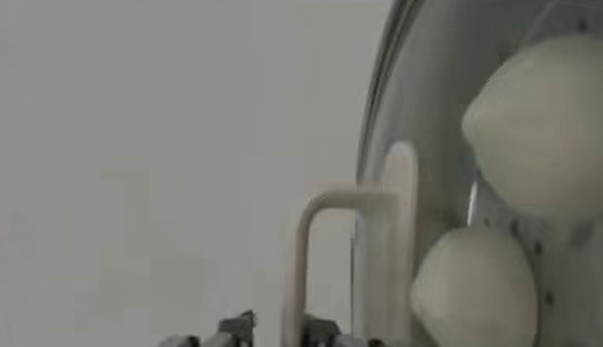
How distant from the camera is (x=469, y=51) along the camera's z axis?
0.271 metres

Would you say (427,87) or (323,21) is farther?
(323,21)

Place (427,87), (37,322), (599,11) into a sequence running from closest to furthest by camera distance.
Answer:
1. (599,11)
2. (427,87)
3. (37,322)

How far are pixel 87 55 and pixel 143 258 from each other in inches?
7.80

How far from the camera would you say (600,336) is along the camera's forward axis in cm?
23.2

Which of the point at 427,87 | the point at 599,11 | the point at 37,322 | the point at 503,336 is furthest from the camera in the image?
the point at 37,322

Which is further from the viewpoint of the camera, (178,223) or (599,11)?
(178,223)

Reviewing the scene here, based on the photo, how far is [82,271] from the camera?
1.572ft

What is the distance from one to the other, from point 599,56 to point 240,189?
0.329 meters

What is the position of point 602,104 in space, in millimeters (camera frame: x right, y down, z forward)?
(116, -26, 215)

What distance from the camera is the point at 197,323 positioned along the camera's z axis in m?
0.488

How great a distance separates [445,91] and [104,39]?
337 millimetres

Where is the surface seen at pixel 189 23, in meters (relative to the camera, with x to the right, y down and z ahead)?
(-0.105, -0.140, 0.490)

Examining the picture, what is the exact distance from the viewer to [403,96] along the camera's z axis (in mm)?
293

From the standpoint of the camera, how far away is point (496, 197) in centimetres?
29.9

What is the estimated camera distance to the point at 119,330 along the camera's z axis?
1.578ft

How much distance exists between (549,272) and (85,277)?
0.393 meters

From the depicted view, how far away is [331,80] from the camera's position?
501mm

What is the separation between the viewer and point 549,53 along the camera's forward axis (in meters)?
0.232

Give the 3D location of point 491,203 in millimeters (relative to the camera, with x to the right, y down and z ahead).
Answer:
(105, 17, 301)

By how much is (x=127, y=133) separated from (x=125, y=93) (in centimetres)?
3.7

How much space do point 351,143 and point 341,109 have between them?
0.107 ft
